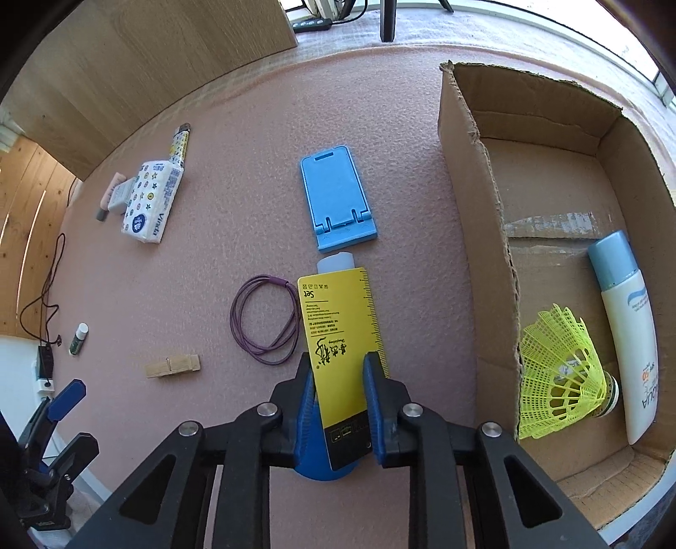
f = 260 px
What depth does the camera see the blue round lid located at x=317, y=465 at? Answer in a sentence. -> Along the camera's viewing axis, the blue round lid located at x=317, y=465 is 12.2 cm out.
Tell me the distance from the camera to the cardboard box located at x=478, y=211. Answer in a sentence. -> From the viewpoint of this photo, the cardboard box located at x=478, y=211 is 9.8 cm away.
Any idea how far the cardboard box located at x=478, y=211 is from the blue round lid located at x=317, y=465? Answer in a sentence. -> Taking depth into account, the cardboard box located at x=478, y=211 and the blue round lid located at x=317, y=465 are 15.1 cm apart.
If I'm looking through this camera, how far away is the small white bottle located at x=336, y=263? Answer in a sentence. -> The scene depth at the small white bottle located at x=336, y=263 is 14.3 cm.
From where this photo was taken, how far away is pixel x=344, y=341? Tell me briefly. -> Along the camera's viewing axis, pixel x=344, y=341 is 11.7 cm out.
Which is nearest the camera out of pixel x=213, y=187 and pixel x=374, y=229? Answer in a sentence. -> Of pixel x=374, y=229 and pixel x=213, y=187, the one nearer the lens is pixel x=374, y=229.
